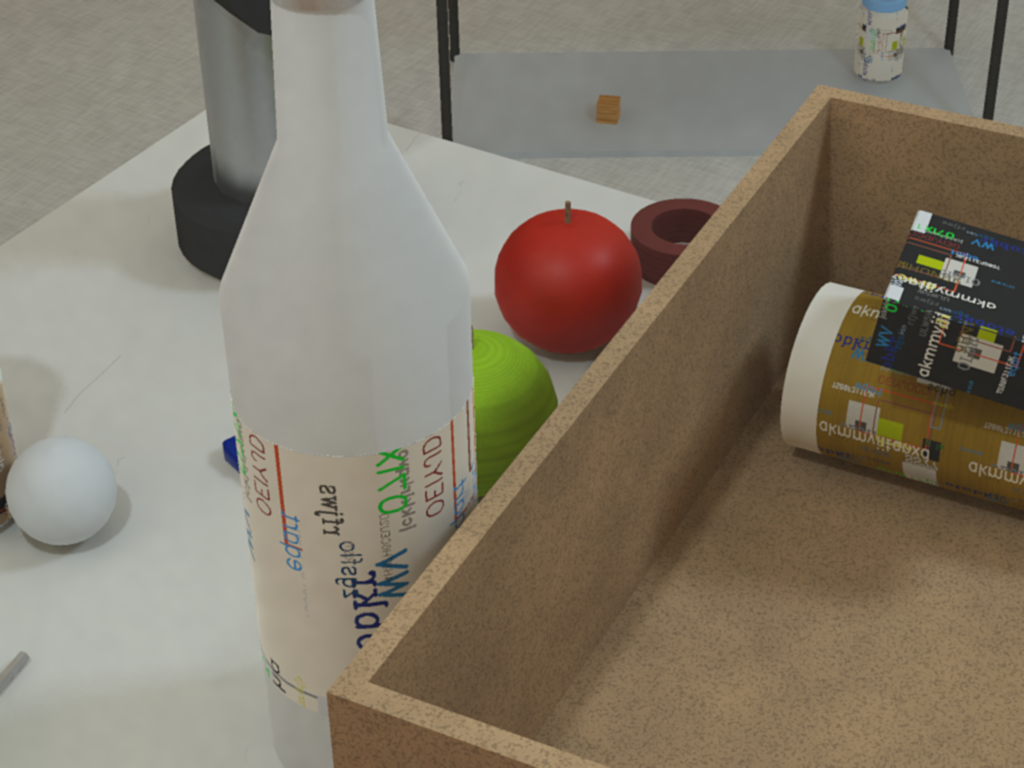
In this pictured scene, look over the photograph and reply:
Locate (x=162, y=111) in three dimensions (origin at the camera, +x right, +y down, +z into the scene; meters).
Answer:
(-0.449, -0.350, 2.654)

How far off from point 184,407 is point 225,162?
13.0 cm

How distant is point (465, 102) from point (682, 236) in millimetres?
1681

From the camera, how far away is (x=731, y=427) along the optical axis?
2.781 feet

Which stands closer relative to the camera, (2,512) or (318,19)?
(318,19)

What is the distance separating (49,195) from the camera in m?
2.487

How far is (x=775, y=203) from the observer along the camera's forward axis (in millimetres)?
823

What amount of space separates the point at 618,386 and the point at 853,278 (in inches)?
8.91

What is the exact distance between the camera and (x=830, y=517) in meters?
0.818

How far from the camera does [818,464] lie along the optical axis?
846mm

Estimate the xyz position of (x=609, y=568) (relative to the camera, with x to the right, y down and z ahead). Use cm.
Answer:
(3.5, 6.7, 75.1)

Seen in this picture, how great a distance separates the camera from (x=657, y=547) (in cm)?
79.7

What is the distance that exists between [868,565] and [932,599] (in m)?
0.029

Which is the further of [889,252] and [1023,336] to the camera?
[889,252]

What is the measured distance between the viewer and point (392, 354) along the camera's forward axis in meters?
0.599

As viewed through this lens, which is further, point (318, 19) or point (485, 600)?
point (485, 600)

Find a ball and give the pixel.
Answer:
[61, 490]

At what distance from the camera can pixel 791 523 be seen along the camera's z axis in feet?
2.677
